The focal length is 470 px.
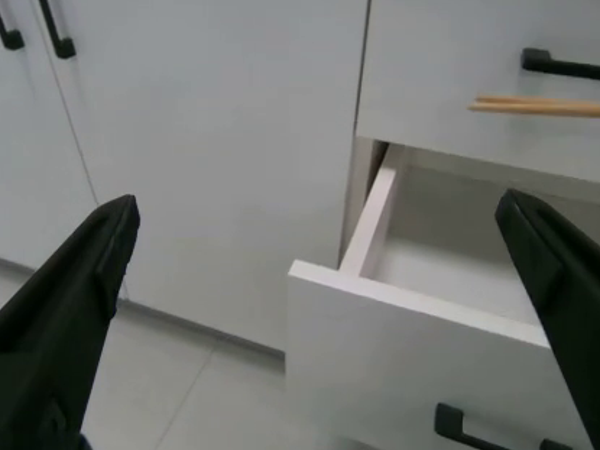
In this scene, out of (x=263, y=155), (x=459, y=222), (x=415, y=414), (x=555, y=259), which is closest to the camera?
(x=555, y=259)

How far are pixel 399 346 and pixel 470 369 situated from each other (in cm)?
5.3

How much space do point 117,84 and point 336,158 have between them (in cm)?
27.4

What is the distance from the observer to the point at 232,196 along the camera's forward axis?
0.599 metres

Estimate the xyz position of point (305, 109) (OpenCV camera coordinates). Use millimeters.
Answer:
(6, -121, 496)

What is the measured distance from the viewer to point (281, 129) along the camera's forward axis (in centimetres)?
52.0

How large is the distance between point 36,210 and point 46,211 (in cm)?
2.1

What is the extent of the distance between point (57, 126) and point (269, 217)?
315 mm

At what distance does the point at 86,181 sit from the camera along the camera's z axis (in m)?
0.671

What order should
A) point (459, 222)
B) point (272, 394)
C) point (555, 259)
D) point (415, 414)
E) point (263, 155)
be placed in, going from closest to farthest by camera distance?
1. point (555, 259)
2. point (415, 414)
3. point (263, 155)
4. point (459, 222)
5. point (272, 394)

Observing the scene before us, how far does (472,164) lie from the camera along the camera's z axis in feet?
2.278

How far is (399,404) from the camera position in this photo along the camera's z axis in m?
0.398

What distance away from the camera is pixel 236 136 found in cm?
54.4

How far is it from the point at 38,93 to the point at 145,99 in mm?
165

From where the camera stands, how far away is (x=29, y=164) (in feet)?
2.258

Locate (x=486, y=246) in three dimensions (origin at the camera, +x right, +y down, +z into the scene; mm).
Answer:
(246, 29, 624)

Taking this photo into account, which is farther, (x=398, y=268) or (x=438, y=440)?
(x=398, y=268)

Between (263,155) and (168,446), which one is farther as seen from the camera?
(168,446)

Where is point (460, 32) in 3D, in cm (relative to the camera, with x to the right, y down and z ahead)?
(13.8, -16.5, 41.0)

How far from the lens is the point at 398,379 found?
14.94 inches

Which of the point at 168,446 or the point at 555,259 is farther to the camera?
the point at 168,446

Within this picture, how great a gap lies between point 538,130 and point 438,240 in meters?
0.220

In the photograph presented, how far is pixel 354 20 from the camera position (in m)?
0.430
